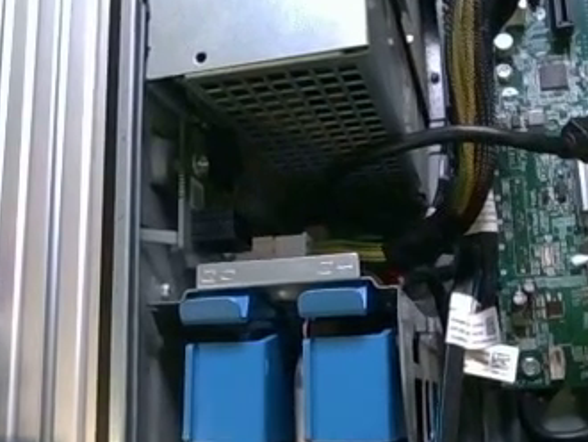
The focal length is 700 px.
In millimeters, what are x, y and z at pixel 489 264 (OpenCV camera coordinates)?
(72, 16, 256)

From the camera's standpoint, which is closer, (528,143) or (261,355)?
(261,355)

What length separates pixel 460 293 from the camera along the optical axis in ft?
0.83

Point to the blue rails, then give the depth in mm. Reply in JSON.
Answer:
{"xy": [353, 389], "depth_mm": 171}

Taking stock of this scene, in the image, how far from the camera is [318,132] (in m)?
0.23

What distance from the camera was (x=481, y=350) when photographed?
0.24 metres

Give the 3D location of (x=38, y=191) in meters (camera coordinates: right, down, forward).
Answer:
(-0.147, -0.016, 0.410)

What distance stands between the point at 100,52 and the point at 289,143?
0.734 feet

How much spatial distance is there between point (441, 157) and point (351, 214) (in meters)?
0.07

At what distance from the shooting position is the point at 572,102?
31.1 centimetres

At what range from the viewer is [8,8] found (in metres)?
0.45

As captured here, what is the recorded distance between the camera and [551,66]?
0.32m

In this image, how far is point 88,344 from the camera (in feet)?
1.23

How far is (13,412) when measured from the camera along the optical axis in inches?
14.88

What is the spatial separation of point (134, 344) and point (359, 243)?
0.10 meters

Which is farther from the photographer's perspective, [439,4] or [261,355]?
[439,4]

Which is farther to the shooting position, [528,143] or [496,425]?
[496,425]

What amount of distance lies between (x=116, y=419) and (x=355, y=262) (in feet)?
0.23
